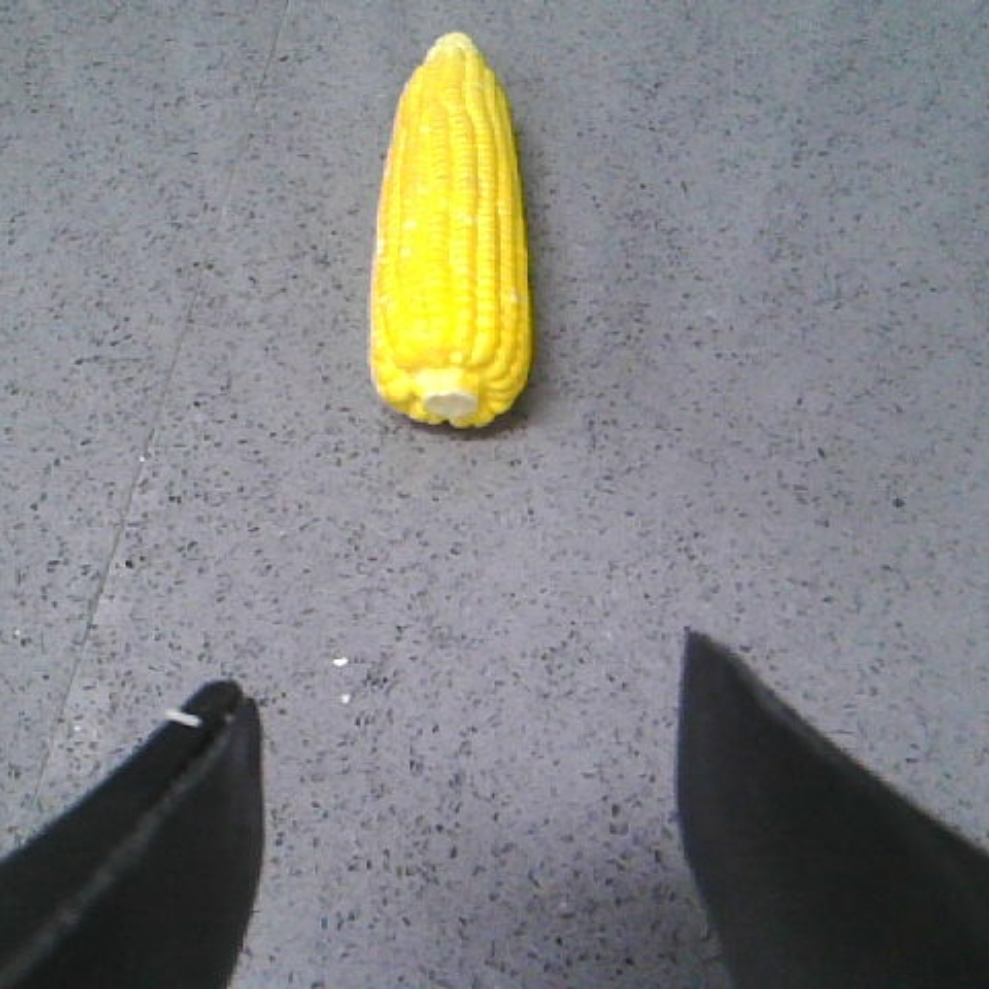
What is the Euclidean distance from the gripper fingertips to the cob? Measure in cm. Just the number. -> 21
